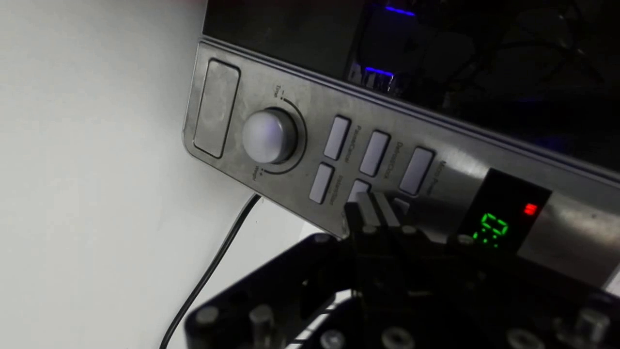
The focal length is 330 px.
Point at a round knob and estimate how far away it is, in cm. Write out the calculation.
Location: (270, 134)
Edge pixels: (242, 135), (297, 135)
Size in pixels = 297 − 242 = 55 px
Physical size ≈ 3.2 cm
Distance from the camera = focal length × physical size / size in pixels = 330 × 3.2 / 55 = 19.2 cm
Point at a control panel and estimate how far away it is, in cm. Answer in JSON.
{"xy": [368, 165], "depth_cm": 16.7}
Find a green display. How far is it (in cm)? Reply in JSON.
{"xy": [500, 224], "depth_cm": 14.3}
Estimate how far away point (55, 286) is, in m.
0.213
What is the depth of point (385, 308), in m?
0.079
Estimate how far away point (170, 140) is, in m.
0.240
